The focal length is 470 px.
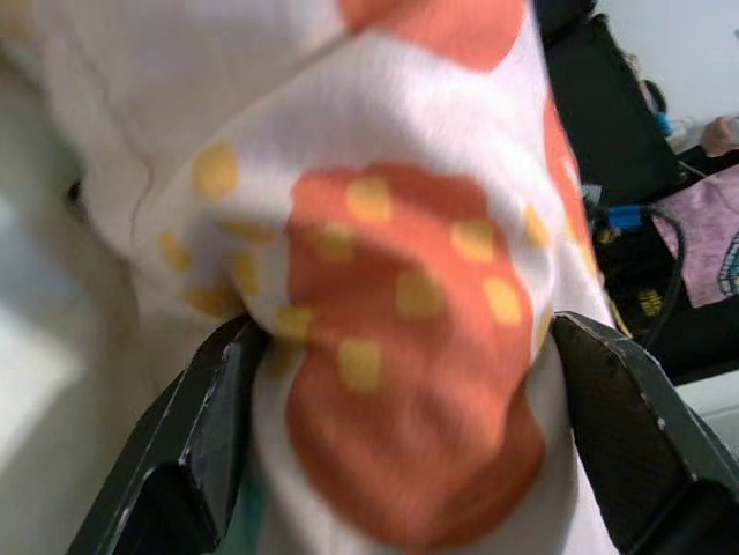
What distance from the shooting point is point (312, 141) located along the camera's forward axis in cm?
7.6

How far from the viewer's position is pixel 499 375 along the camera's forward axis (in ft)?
0.27

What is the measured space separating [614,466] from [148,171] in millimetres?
101

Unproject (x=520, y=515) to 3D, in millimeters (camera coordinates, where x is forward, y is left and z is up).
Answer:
(86, -27, -44)

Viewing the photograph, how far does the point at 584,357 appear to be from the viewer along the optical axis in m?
0.09

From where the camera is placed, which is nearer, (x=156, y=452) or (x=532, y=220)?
(x=156, y=452)

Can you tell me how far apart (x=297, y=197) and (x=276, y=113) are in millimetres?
13

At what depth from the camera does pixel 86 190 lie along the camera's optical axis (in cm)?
10.2

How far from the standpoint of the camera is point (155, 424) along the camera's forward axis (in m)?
0.07

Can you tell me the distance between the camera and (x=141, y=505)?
6.2 centimetres

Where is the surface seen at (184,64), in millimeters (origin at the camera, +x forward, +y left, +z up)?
(79, 32, 36)

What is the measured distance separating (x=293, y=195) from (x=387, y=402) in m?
0.04

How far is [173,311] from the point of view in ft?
0.33

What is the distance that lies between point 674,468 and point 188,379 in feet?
0.24

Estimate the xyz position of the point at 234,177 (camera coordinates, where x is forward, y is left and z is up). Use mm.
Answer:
(76, 22, 16)

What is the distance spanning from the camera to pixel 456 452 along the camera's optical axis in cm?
7.6

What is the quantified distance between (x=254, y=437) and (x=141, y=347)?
4.6 cm

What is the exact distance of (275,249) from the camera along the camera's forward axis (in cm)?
8.0

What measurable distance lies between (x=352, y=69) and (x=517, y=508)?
0.267 feet

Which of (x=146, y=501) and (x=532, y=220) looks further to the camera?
(x=532, y=220)

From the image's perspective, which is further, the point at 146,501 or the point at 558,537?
the point at 558,537
